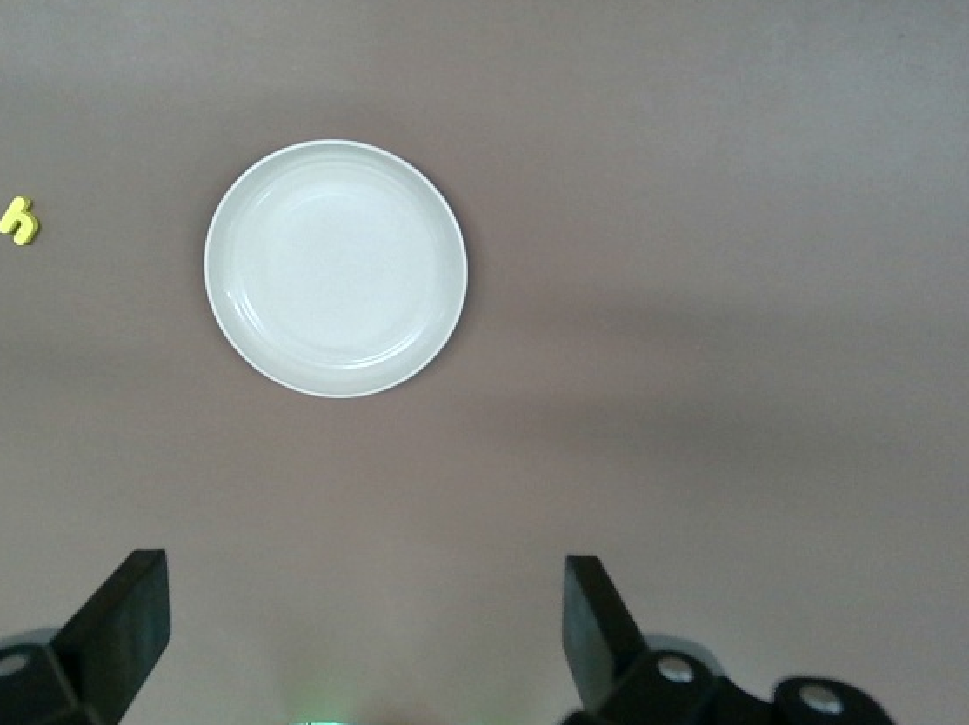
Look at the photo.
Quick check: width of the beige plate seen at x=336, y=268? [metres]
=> I'd put it at 0.202 metres.
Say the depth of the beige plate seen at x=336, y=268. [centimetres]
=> It's 52.9 centimetres away.
